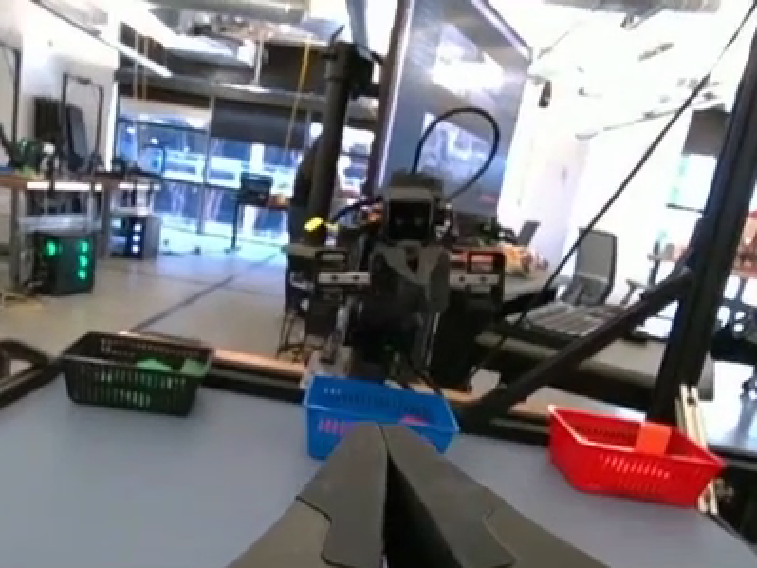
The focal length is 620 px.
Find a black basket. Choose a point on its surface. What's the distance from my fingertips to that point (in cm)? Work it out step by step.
Where the fingertips would meet: pixel (377, 455), depth ~ 11.0 cm
Black basket: pixel (110, 382), depth ~ 64.2 cm
Forward = object depth - fingertip depth = 64.2 - 11.0 = 53.2 cm
Right of the fingertips ~ -22.9 cm
Down from the fingertips ~ 1.7 cm
Straight-line distance = sqrt(forward**2 + right**2 + down**2) = sqrt(53.2**2 + (-22.9)**2 + 1.7**2) = 57.9 cm
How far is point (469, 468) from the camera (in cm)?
65.0
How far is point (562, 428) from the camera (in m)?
0.663
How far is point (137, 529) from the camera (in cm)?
44.7
